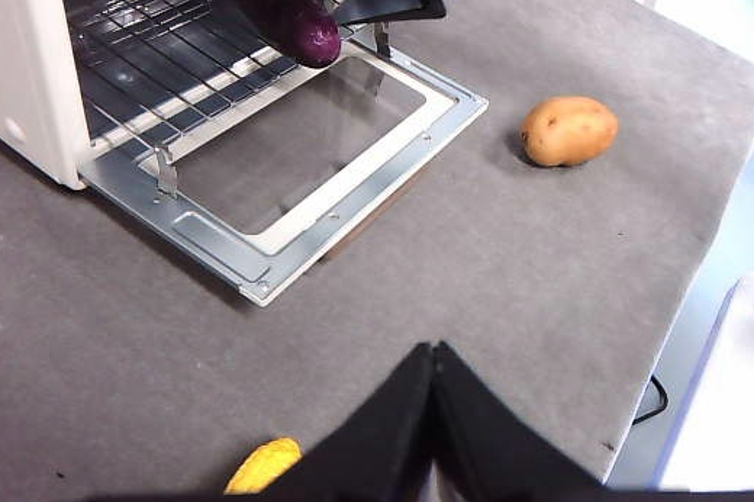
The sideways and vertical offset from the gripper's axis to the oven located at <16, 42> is 9.1 inches to the left and 1.6 inches up.
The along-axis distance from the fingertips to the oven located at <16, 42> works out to 10.7 inches.
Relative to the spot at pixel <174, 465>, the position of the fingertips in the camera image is higher.
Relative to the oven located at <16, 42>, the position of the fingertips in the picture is lower.
